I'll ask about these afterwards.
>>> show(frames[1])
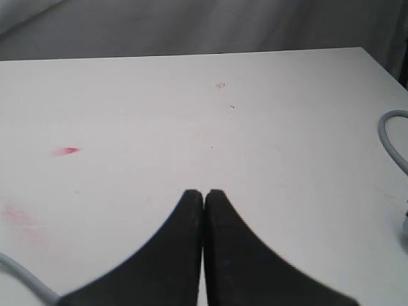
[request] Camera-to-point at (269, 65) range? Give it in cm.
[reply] 61.5 centimetres
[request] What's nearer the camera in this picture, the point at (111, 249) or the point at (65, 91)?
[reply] the point at (111, 249)
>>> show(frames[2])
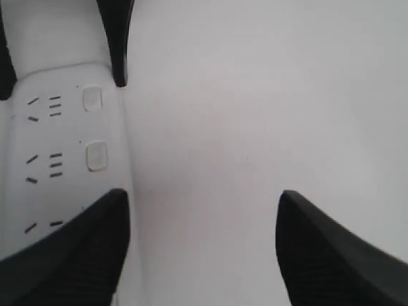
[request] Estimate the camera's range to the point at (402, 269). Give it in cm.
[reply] 7.3 centimetres
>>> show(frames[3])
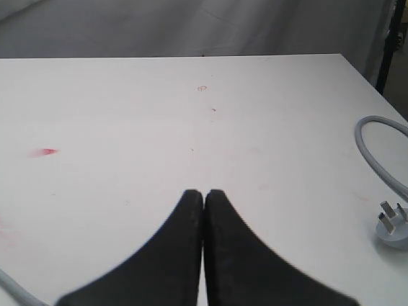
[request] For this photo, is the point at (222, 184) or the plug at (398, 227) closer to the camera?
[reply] the plug at (398, 227)
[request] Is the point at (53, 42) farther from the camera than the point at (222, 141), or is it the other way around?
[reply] the point at (53, 42)
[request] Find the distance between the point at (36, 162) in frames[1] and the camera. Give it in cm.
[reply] 41.8 centimetres
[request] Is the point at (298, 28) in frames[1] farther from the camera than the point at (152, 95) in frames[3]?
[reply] yes
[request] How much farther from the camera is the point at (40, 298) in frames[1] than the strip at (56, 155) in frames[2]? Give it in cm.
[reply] 6.6 centimetres
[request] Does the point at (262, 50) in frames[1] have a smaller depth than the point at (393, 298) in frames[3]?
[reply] no
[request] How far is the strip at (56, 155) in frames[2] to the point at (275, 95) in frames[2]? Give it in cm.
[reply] 15.9 centimetres
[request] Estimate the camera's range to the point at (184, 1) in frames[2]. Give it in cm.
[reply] 30.2 centimetres
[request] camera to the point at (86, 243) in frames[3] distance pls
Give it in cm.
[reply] 32.3 centimetres
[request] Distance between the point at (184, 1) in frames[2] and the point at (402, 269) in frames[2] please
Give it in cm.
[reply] 28.1 centimetres
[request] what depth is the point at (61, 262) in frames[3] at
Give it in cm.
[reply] 30.8 centimetres
